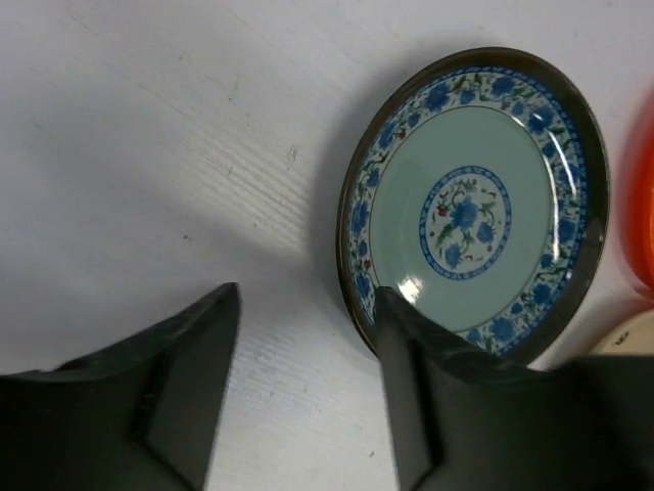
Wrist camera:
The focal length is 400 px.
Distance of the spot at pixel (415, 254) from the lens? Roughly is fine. roughly 180 millimetres
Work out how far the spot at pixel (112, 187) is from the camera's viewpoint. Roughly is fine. roughly 135 millimetres
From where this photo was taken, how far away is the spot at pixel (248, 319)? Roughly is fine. roughly 161 millimetres
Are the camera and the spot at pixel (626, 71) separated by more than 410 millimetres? no
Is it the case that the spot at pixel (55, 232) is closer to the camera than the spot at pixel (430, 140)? yes
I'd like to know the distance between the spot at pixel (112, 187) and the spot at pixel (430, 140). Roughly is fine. roughly 126 millimetres
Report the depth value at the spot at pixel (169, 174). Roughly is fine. roughly 141 millimetres
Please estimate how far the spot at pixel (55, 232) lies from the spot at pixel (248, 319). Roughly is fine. roughly 74 millimetres
